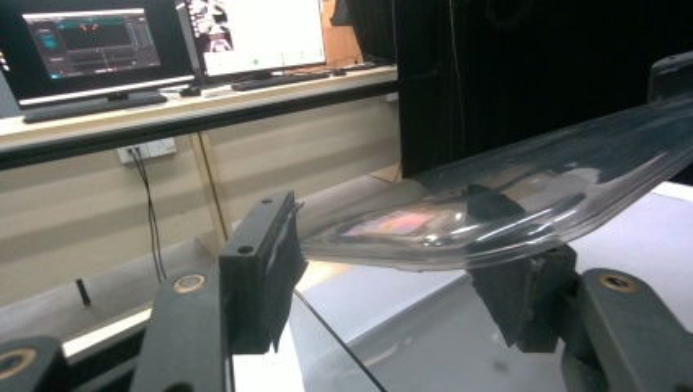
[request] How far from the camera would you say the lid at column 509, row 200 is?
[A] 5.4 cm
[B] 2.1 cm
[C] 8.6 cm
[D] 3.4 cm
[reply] [C] 8.6 cm
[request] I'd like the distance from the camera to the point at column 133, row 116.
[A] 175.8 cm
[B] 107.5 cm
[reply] [B] 107.5 cm
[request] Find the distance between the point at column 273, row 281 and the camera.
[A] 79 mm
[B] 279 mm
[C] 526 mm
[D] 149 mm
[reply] [A] 79 mm
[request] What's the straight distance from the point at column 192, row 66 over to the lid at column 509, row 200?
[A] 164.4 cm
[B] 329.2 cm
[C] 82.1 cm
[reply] [A] 164.4 cm
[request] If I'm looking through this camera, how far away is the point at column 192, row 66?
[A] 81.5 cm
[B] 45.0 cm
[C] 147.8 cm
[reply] [C] 147.8 cm
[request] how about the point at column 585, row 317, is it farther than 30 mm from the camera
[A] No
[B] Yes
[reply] [B] Yes
